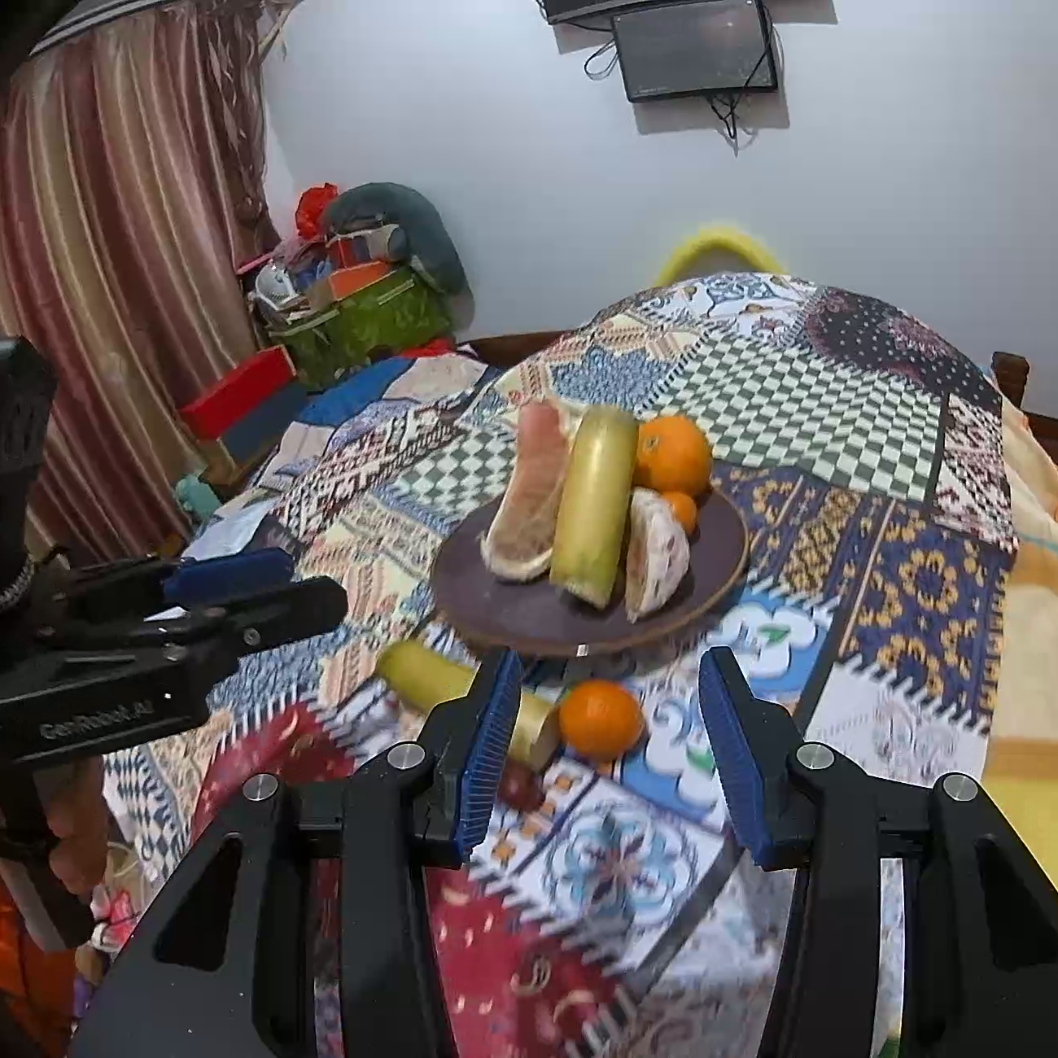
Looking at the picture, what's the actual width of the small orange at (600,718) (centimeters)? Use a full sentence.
To fit around the small orange at (600,718), the fingers should spread 3.6 cm.
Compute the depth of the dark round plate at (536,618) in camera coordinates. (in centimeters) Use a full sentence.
The photo places the dark round plate at (536,618) at a depth of 27.6 cm.
